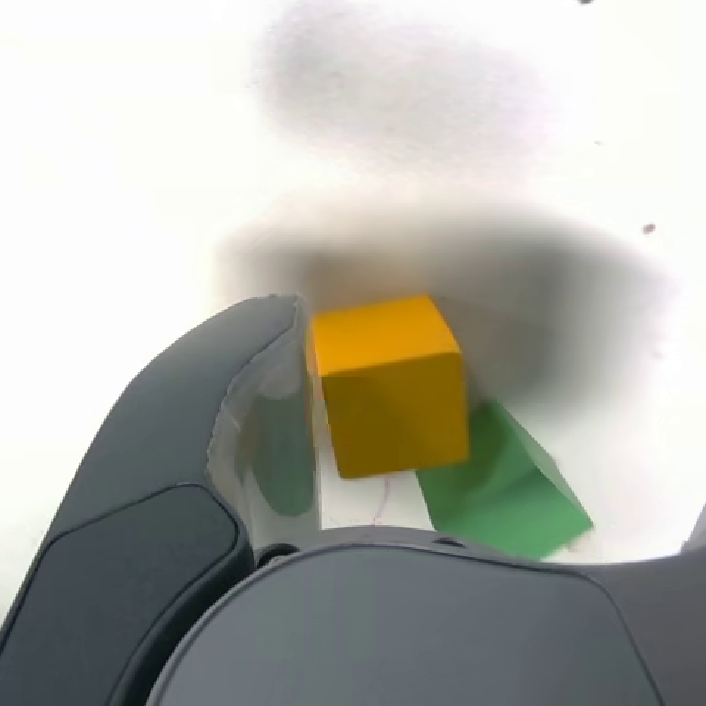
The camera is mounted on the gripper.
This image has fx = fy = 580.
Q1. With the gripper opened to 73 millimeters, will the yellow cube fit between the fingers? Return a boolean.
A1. true

